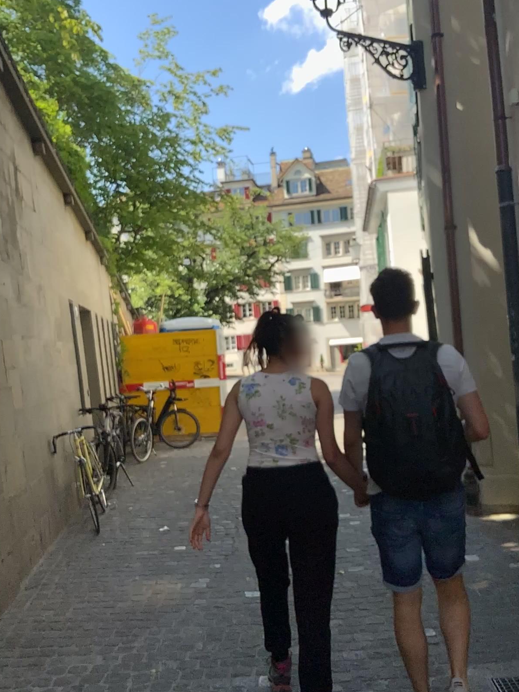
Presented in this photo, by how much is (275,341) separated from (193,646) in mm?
1823

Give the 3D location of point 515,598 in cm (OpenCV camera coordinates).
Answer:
(147, 145, 401)

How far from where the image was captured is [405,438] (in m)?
2.37

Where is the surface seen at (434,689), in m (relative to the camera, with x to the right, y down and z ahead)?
(0.67, 1.32, 2.70)

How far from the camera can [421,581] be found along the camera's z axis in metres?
2.79

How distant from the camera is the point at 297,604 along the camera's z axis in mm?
2738

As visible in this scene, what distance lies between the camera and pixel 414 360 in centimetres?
252

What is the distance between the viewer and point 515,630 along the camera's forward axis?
3597mm

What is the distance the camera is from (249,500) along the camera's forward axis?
2.82 meters

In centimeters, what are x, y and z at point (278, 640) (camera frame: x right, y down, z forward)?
(8, 126, 302)

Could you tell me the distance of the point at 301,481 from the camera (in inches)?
109

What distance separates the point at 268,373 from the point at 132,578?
274 centimetres

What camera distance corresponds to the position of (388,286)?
269 centimetres

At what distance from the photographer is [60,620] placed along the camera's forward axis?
419 centimetres

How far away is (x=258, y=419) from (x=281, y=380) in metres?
0.18
